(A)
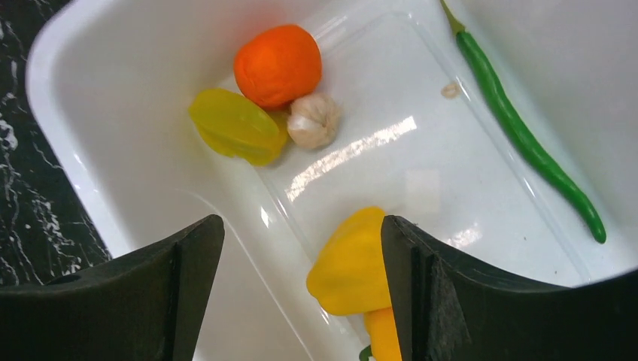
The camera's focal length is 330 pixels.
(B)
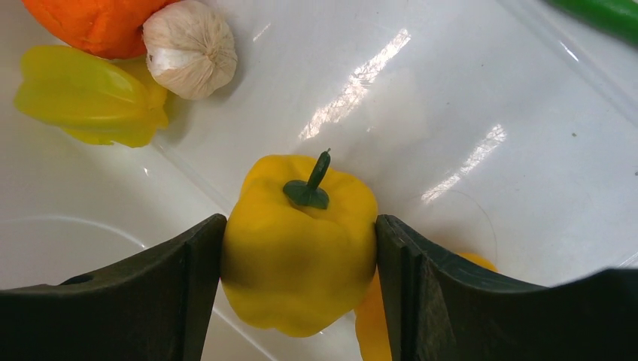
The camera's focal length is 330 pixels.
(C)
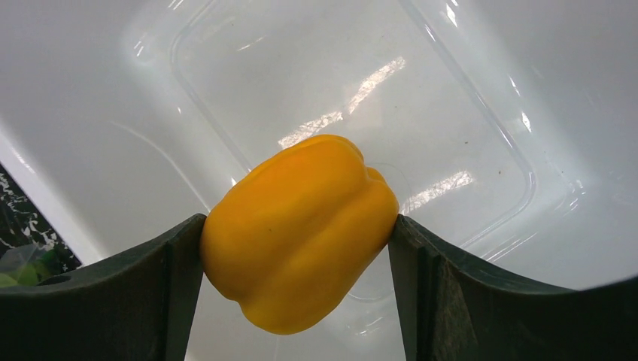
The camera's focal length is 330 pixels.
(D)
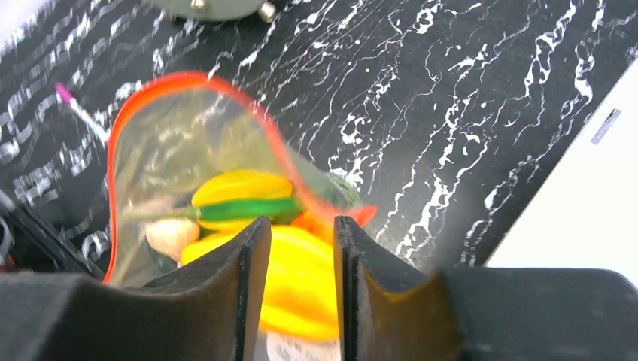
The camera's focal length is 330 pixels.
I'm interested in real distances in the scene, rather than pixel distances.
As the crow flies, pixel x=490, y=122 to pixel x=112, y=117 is fifty-two centimetres.
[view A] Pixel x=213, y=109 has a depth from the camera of twenty-seven centimetres.
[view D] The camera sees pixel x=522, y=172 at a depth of thirty-eight centimetres.
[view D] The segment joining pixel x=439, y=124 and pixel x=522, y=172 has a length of eleven centimetres.
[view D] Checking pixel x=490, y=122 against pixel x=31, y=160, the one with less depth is pixel x=490, y=122.
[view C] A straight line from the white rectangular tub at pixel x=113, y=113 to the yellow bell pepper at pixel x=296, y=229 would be twenty-two centimetres long.
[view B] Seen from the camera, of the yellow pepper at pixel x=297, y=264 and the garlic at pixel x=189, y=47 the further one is the garlic.
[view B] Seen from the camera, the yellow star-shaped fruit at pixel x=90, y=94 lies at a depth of sixteen centimetres.
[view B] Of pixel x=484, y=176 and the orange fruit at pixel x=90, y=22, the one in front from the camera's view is the orange fruit at pixel x=90, y=22.
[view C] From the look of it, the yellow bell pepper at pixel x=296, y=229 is twelve centimetres from the camera.
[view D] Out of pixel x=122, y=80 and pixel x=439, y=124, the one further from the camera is pixel x=122, y=80.
